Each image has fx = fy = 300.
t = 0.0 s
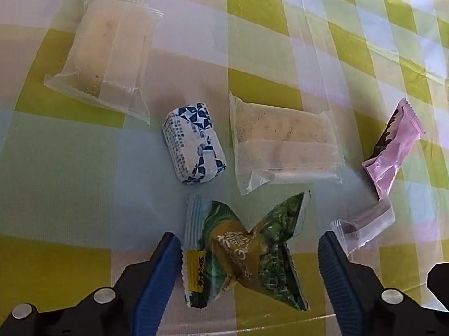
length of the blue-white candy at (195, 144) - 0.037 m
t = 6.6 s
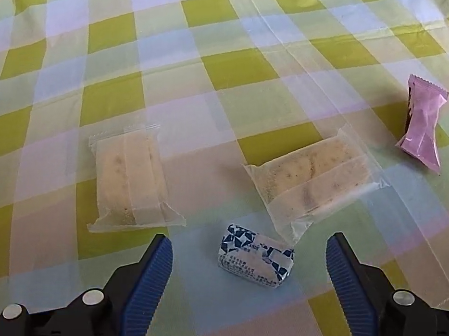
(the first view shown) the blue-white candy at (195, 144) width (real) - 0.023 m
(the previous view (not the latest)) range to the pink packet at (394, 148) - 0.202 m
